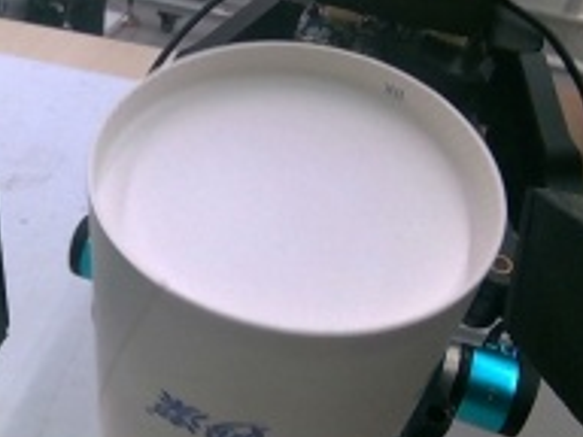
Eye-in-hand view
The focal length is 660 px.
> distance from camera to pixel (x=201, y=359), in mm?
78 mm.
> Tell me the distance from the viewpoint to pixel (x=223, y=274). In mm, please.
About 79 mm from the camera.
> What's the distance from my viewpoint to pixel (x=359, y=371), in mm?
It's roughly 80 mm from the lens.
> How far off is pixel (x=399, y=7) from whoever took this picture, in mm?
Close to 153 mm.
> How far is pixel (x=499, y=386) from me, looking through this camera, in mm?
Pixel (x=499, y=386) sits about 129 mm away.
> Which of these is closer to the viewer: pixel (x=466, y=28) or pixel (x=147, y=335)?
The closer one is pixel (x=147, y=335).
